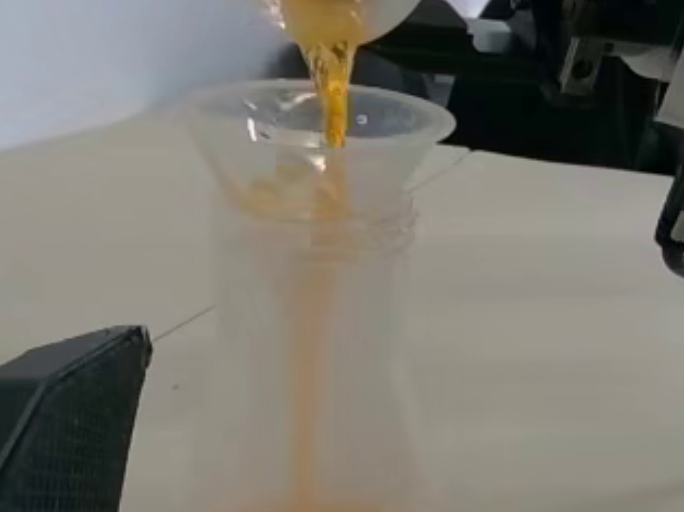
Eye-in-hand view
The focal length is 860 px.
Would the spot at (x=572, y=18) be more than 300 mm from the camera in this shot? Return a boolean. False
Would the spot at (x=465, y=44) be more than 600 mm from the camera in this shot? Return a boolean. False
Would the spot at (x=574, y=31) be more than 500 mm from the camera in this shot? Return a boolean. False
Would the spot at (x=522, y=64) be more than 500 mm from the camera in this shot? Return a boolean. False
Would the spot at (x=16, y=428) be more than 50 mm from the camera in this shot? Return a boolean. True
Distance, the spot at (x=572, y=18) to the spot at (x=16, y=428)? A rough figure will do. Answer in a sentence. It comes to 169 mm.
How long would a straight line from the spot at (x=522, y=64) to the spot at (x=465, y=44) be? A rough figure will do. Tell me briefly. ~17 mm
